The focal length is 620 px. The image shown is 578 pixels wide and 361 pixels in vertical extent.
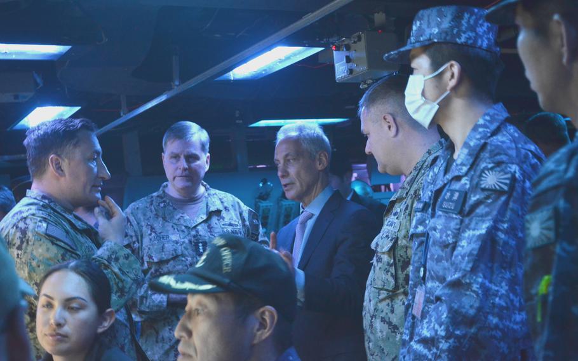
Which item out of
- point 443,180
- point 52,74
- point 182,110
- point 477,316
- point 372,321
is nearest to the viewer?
point 477,316

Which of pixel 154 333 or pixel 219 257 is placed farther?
pixel 154 333

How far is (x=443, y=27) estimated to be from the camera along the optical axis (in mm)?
1983

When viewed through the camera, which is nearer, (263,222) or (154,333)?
(154,333)

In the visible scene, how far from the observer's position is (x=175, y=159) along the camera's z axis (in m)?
3.50

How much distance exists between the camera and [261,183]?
8.58 meters

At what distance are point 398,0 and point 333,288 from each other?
5.77ft

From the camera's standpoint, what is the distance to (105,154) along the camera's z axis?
8.25m

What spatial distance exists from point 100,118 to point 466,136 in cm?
629

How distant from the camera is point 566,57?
3.70 ft

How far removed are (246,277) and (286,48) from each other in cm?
249

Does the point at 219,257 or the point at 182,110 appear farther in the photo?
the point at 182,110

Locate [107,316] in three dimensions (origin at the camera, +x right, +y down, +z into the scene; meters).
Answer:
(-0.75, 0.56, 2.54)

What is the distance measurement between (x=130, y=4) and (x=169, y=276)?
2.18m

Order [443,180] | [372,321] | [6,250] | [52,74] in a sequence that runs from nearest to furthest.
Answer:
1. [6,250]
2. [443,180]
3. [372,321]
4. [52,74]

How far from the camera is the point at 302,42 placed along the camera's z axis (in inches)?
140

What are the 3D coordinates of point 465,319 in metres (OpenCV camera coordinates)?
(0.47, 0.37, 1.63)

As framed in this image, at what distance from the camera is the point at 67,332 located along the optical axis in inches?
94.7

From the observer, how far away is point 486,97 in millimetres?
1952

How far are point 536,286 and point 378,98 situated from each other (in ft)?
5.23

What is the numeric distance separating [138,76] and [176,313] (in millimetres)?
2266

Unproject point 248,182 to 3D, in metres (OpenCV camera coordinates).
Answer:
(-0.58, 0.02, 8.67)

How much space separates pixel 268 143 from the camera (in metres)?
9.23
